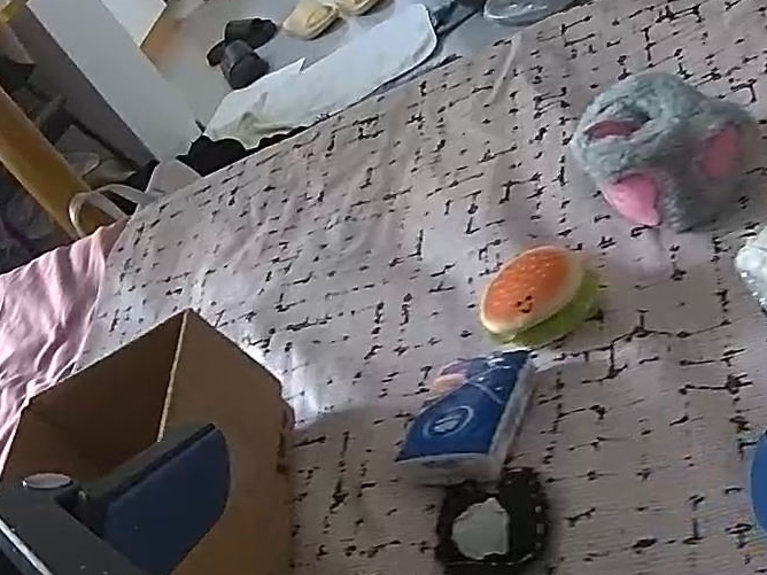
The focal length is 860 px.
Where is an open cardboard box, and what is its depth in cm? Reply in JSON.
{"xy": [223, 388], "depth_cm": 42.4}
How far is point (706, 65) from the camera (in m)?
0.539
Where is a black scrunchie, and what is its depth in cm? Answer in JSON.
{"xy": [493, 549], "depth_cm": 34.2}
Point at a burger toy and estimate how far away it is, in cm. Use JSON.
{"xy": [539, 298], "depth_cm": 42.0}
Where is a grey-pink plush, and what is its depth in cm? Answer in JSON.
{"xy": [665, 149], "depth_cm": 41.9}
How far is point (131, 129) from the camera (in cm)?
188.3
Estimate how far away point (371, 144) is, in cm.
68.8
